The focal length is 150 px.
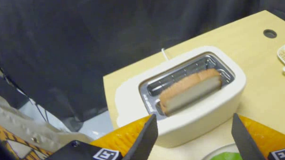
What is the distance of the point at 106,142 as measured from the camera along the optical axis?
10.4 cm

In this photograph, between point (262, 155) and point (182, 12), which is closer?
point (262, 155)

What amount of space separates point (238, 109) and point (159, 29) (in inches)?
22.01

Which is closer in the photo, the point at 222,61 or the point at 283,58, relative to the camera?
the point at 222,61

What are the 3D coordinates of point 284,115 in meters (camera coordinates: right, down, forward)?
(0.318, 0.120, 0.243)

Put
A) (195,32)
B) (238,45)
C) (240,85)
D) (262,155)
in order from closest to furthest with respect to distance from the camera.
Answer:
1. (262,155)
2. (240,85)
3. (238,45)
4. (195,32)

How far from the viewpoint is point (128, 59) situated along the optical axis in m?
0.82

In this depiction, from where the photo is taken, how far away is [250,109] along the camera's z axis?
0.979 feet

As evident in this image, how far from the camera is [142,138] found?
10.9 centimetres

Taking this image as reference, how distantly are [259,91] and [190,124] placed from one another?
0.847ft

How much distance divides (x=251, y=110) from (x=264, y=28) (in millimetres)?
391

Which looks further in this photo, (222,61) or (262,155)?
(222,61)

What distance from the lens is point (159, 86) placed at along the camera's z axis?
0.25 meters

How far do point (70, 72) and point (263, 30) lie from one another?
3.194ft

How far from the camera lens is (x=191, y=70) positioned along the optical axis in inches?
10.02

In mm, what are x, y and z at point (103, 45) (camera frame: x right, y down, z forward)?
(-202, -178, 731)

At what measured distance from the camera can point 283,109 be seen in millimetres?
253

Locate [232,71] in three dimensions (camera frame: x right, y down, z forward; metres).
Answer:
(0.134, -0.012, 0.202)

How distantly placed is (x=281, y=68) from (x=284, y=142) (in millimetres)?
397

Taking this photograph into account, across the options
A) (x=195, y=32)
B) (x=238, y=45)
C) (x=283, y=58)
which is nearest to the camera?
(x=283, y=58)

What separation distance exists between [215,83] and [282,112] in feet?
0.84

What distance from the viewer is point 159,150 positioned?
33.3 centimetres

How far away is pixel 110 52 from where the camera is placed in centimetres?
77.2
